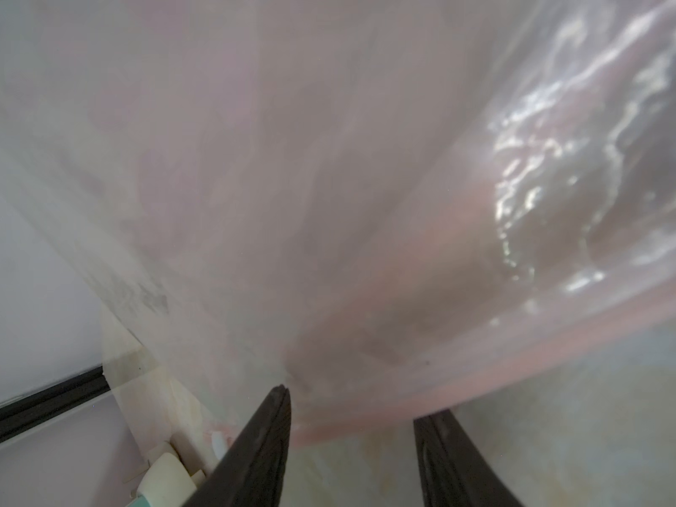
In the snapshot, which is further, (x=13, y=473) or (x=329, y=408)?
(x=13, y=473)

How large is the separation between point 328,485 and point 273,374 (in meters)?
0.06

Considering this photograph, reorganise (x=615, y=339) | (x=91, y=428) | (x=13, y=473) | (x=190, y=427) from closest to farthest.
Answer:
(x=615, y=339) < (x=190, y=427) < (x=13, y=473) < (x=91, y=428)

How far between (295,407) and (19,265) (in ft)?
1.30

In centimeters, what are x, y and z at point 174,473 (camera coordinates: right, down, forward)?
(-13.0, 16.4, 23.6)

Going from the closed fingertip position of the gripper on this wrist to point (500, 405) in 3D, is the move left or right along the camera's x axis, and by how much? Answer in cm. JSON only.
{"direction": "right", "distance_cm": 4.6}

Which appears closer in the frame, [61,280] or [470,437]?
[470,437]

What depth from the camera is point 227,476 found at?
0.06 metres

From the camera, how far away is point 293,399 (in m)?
0.15

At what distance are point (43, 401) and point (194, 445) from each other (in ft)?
1.14

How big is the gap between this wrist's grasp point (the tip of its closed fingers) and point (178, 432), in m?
0.24

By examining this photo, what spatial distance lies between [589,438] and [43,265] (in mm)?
504

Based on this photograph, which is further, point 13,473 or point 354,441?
point 13,473

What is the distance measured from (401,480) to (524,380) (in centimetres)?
6.6

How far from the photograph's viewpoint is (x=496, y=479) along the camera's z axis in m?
0.06

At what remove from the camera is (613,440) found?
0.07m

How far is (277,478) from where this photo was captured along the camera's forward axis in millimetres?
87

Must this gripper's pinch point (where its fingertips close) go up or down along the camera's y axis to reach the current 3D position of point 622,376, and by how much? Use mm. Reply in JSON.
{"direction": "up", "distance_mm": 19}

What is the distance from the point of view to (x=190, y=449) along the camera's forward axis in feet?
0.81

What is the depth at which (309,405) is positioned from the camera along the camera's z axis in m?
0.14

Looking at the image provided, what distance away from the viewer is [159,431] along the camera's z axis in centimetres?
28.9

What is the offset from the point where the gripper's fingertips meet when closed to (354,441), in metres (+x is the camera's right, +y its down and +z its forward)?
(0.004, 0.029, 0.029)

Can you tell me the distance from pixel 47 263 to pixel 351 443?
0.43 meters

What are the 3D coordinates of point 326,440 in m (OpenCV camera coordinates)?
(-0.005, 0.080, 0.134)

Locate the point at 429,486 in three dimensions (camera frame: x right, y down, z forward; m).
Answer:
(0.026, 0.062, 0.082)

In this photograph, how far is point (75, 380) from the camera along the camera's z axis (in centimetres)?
44.2

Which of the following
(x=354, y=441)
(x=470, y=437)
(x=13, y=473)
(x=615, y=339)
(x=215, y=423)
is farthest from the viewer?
(x=13, y=473)
